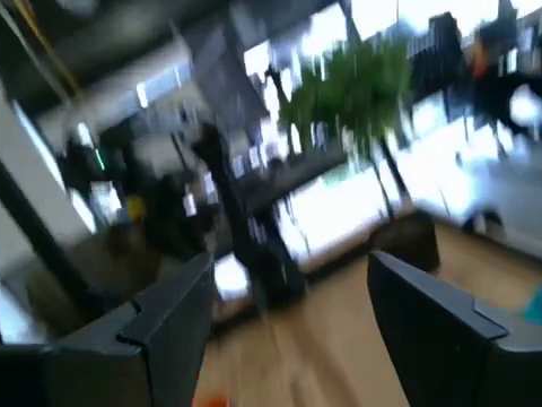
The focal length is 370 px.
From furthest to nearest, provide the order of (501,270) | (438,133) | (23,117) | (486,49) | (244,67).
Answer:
(438,133) > (486,49) > (23,117) > (244,67) > (501,270)

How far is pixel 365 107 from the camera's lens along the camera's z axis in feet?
1.888

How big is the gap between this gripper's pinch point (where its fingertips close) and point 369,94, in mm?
521

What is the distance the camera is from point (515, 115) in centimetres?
273.4

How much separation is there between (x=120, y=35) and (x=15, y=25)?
0.602 meters

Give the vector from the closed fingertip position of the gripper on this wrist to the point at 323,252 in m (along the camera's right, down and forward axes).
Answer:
(0.119, 0.099, 0.777)

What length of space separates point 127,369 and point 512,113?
330.1 centimetres

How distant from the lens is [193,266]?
0.093 meters

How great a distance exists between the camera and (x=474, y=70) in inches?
90.96

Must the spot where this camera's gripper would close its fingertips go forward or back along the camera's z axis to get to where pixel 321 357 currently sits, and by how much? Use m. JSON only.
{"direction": "forward", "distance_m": 0.486}

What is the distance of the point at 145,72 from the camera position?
2.272 m

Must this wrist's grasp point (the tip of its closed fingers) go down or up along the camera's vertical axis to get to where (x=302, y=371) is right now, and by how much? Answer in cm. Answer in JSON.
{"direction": "down", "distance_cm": 25.1}

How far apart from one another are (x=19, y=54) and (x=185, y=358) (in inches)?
107.05

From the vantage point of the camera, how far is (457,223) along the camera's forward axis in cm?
73.4

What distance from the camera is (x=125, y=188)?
492 mm

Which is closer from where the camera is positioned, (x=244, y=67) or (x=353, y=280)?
(x=353, y=280)

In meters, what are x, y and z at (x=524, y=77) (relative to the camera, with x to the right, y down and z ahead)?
(1.663, -0.827, 2.432)

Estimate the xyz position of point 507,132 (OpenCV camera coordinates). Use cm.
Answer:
(182.5, -54.5, 285.8)

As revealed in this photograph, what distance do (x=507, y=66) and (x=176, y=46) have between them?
6.901ft

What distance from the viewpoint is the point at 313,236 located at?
3.435ft

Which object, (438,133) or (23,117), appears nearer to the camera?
(23,117)

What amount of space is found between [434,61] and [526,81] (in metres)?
0.706

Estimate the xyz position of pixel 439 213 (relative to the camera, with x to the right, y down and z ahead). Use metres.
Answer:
(0.364, 0.021, 0.799)

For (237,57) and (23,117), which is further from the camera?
(23,117)

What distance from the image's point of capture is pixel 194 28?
2253 mm

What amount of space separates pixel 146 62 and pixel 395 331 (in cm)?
249.1

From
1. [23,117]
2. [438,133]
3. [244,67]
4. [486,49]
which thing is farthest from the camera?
[438,133]
